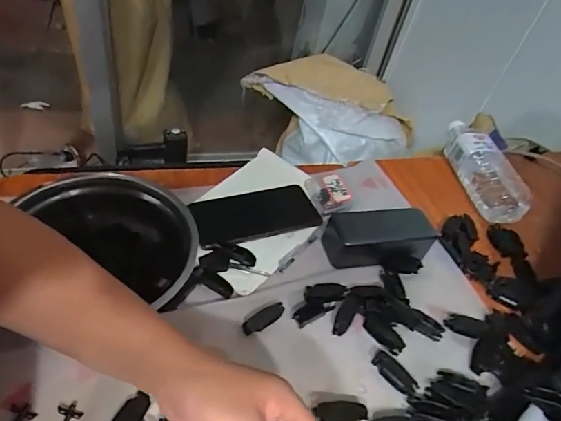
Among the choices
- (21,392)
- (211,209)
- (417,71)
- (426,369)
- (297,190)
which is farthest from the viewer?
(417,71)

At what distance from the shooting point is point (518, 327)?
0.477 m

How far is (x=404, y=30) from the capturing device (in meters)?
1.084

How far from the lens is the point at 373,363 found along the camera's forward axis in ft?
1.414

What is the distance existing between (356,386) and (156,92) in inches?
44.53

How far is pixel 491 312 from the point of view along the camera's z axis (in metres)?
0.496

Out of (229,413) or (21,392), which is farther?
(21,392)

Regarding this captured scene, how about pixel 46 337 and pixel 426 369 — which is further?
pixel 426 369

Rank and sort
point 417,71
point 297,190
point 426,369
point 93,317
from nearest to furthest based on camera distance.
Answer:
1. point 93,317
2. point 426,369
3. point 297,190
4. point 417,71

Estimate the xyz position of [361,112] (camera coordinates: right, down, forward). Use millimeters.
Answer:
(211, -255, 1102)

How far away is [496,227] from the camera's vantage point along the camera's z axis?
0.596 m

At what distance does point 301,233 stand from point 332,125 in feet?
2.165

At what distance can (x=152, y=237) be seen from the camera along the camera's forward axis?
47.9cm

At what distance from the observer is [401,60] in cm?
115.7

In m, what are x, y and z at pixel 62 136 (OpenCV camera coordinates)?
(-0.816, -0.276, 1.504)

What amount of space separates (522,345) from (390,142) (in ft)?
2.513

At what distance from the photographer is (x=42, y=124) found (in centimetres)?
152.7

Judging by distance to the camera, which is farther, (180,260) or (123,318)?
(180,260)

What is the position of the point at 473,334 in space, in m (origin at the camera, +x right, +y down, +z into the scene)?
(0.213, 0.137, 0.473)

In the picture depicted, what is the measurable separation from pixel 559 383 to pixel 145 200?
0.464 metres

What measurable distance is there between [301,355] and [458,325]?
0.186 meters

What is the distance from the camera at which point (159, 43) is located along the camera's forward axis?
3.884 ft

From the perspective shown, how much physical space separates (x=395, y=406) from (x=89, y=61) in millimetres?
1177
